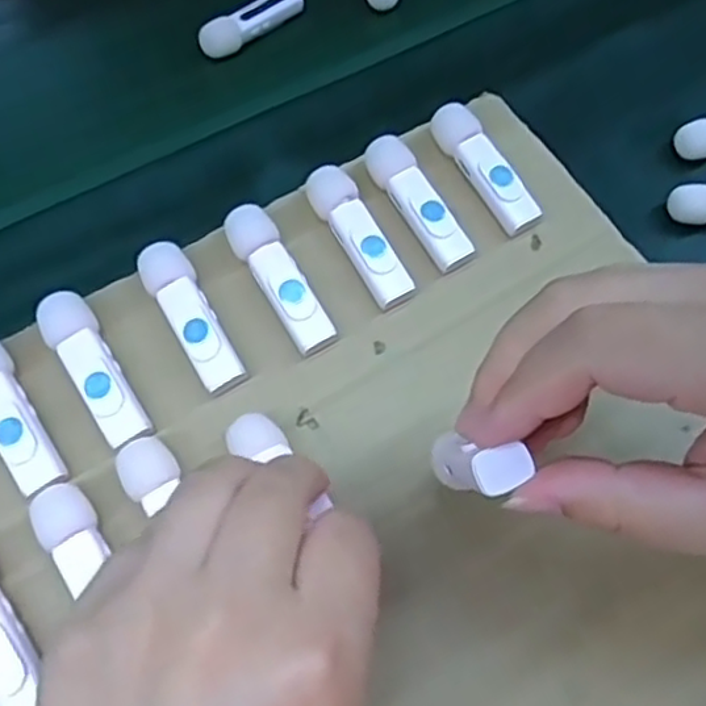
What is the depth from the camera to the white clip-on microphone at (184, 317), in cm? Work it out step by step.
Edge pixels: (151, 245), (230, 386)
Physical size across the line of sight: about 6.3 cm
Size in pixels = sqrt((230 - 151)^2 + (386 - 245)^2) = 162 px
Focal length: about 790 px
Depth = focal length * physical size / size in pixels = 790 * 6.3 / 162 = 30.7 cm
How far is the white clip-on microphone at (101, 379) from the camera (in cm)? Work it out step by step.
Edge pixels: (49, 294), (136, 436)
Physical size across the line of sight: about 6.2 cm
Size in pixels = sqrt((136 - 49)^2 + (436 - 294)^2) = 167 px
Depth = focal length * physical size / size in pixels = 790 * 6.2 / 167 = 29.3 cm
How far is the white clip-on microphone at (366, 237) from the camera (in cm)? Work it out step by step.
Edge pixels: (315, 170), (401, 301)
Physical size across the line of sight: about 6.5 cm
Size in pixels = sqrt((401 - 315)^2 + (301 - 170)^2) = 157 px
Depth = focal length * physical size / size in pixels = 790 * 6.5 / 157 = 32.7 cm
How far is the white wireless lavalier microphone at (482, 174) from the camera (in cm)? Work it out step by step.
Edge pixels: (439, 108), (528, 226)
Physical size across the line of sight: about 6.4 cm
Size in pixels = sqrt((528 - 439)^2 + (226 - 108)^2) = 148 px
Depth = focal length * physical size / size in pixels = 790 * 6.4 / 148 = 34.2 cm
